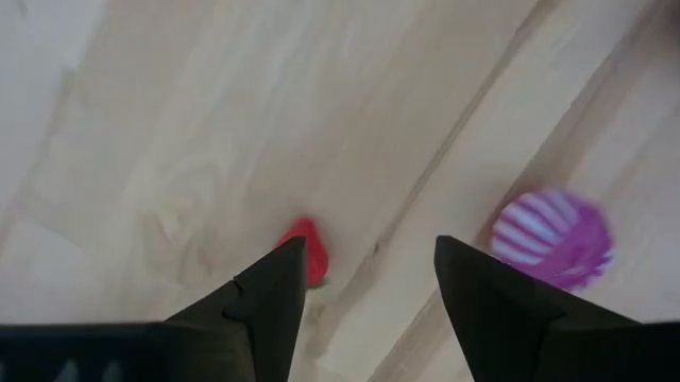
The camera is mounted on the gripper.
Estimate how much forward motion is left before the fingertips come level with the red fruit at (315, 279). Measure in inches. about 2.9 in
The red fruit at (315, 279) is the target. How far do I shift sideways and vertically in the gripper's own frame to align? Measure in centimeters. left by 2.6 cm, then down by 5.9 cm
